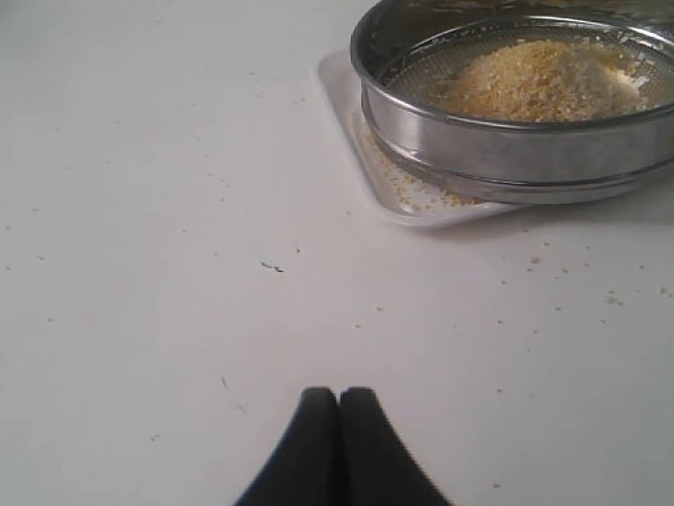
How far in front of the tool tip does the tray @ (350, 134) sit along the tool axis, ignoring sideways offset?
29.6 cm
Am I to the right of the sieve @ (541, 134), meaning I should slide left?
no
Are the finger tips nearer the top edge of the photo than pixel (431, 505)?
yes
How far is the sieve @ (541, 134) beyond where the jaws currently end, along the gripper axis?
18.6 cm
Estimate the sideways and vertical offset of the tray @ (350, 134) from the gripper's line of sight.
1.2 cm to the right; 0.7 cm up
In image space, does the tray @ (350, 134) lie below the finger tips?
no
